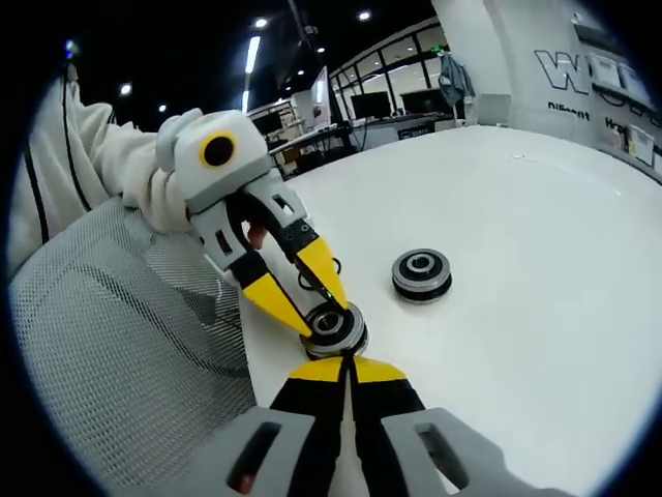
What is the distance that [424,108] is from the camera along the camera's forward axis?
2.057 meters

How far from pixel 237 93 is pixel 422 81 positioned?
12.328ft

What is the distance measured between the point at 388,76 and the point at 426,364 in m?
4.727

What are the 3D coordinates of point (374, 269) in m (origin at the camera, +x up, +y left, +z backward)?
(-0.013, -0.028, -0.187)

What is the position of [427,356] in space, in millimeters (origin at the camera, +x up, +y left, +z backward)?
(-59, -49, -110)

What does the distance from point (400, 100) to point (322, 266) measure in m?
4.396

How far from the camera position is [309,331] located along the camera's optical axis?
0.121 m

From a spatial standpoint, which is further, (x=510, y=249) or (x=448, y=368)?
(x=510, y=249)

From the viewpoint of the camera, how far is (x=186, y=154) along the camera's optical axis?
11.0 centimetres

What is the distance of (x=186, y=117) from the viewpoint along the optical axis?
11.7cm

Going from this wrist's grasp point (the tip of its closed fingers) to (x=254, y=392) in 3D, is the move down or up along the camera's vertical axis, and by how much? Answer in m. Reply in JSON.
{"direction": "down", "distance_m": 0.031}

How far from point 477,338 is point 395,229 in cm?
14.8

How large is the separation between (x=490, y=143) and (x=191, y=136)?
700mm

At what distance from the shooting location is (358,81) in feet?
12.385

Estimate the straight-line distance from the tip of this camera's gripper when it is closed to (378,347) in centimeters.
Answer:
1.9

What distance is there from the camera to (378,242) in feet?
0.719

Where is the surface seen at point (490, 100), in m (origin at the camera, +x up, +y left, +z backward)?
(1.591, -1.542, -1.445)

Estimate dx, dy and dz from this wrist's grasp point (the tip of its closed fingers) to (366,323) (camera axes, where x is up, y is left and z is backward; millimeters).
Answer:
(15, -13, -18)

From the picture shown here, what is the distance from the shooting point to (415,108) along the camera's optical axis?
2583mm

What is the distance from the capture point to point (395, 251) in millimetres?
199

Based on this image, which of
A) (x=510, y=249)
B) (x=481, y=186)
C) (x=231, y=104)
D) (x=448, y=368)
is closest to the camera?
(x=448, y=368)

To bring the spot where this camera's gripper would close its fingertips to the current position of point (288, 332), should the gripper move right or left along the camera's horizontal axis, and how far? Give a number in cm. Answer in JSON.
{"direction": "left", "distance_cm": 4.5}

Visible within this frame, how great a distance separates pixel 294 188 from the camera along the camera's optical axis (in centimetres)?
50.4

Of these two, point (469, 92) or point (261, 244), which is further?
point (469, 92)

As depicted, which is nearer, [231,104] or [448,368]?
[448,368]

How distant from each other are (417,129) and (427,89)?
1.555 meters

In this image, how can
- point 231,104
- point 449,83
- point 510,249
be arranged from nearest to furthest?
point 510,249
point 449,83
point 231,104
